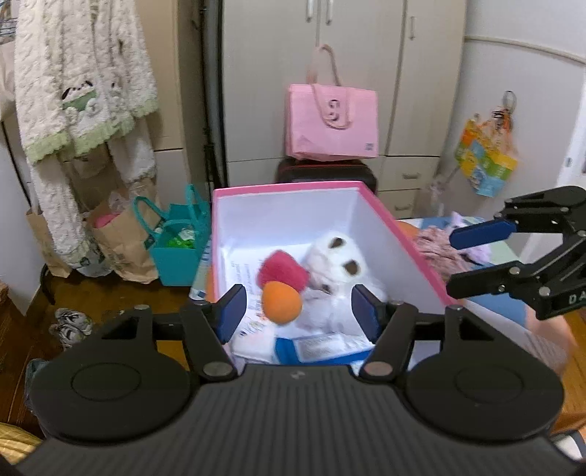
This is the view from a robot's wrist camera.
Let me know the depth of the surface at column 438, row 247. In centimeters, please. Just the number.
38.7
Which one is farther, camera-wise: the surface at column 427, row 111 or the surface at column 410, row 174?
surface at column 410, row 174
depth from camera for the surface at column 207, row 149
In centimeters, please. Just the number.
120.5
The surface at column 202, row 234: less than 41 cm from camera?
No
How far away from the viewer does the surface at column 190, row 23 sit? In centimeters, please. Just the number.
85.5
